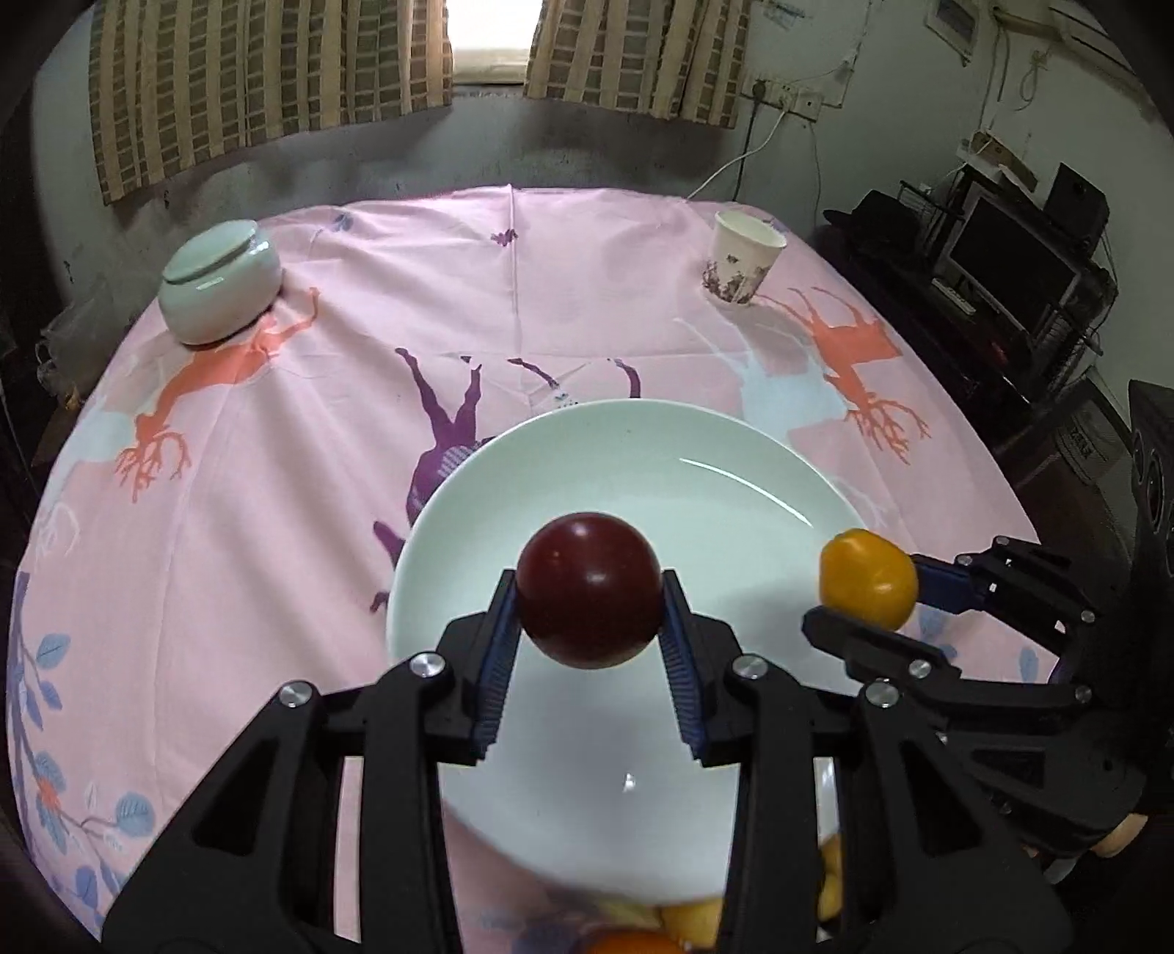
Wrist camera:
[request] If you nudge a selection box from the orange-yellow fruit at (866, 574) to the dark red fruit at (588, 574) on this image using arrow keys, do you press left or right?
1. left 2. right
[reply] 1. left
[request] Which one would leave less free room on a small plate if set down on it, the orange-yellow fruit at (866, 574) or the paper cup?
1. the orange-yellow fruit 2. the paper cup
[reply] 2. the paper cup
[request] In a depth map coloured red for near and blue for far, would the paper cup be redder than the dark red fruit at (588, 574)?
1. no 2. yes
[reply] 1. no
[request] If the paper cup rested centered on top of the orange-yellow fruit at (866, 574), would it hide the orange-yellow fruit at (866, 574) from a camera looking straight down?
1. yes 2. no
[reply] 1. yes
